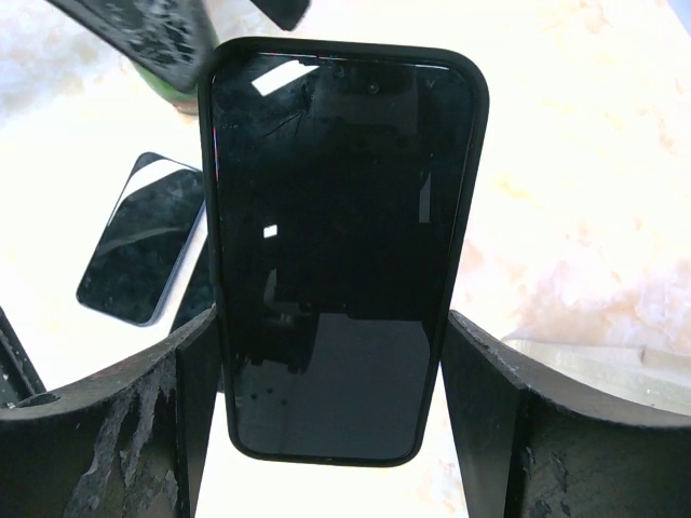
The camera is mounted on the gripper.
In the real scene, the point at <103, 258> and the point at <248, 322> are separated by 28.9cm, point to point.
Looking through the camera, the point at <576, 83> is about 41.5cm away.
The segment joining the point at <290, 63> and the point at <17, 267> has a length of 38.3cm.
In the real scene, the point at <30, 267> and the point at <537, 23> are separated by 53.0cm, point to point.
Of the pair the point at <290, 63> and the point at <537, 23>, the one farther out is the point at <537, 23>.
From the lens, the point at <103, 258> is about 36.2cm away.
